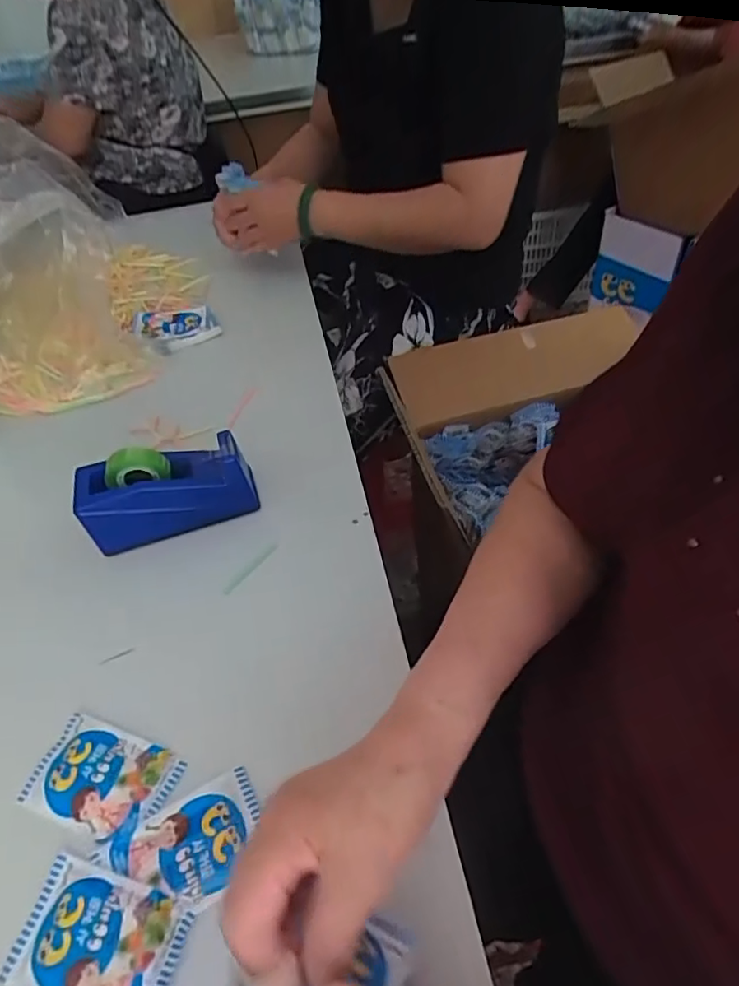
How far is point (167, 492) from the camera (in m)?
0.493
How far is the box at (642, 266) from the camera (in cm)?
130.1
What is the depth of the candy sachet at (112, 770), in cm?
38.6
